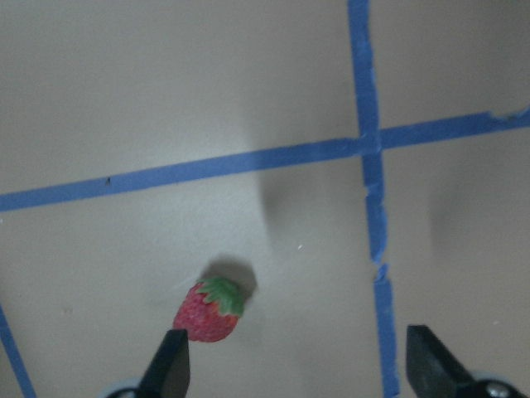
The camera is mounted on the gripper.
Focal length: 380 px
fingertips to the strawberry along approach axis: 41 mm
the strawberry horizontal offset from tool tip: left 42 mm
